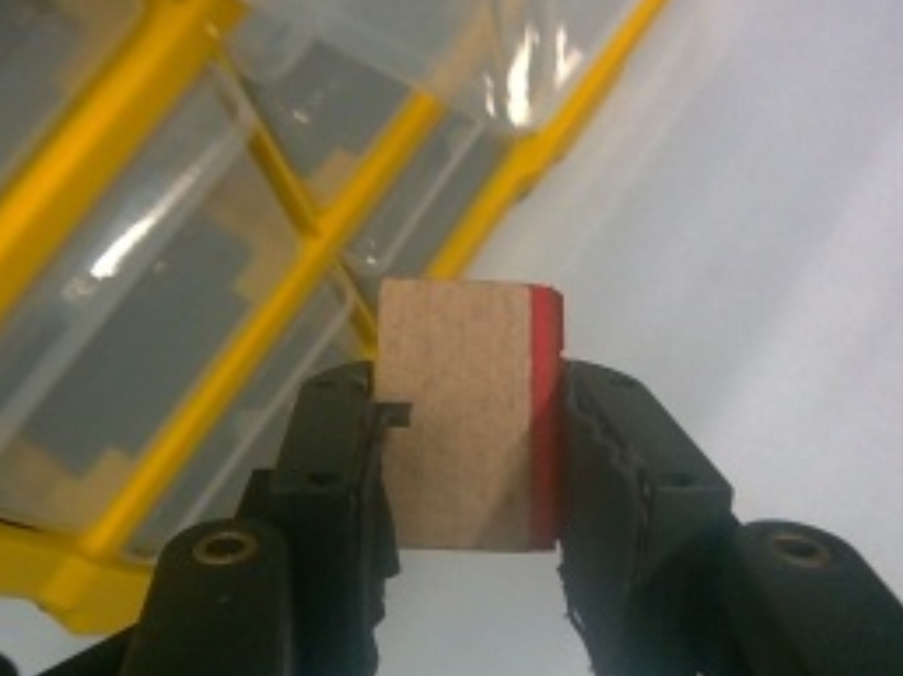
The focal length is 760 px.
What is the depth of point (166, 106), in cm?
15.9
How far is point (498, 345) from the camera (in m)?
0.09
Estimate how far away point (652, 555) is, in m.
0.07
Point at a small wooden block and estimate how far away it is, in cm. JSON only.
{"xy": [470, 334], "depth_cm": 8.8}
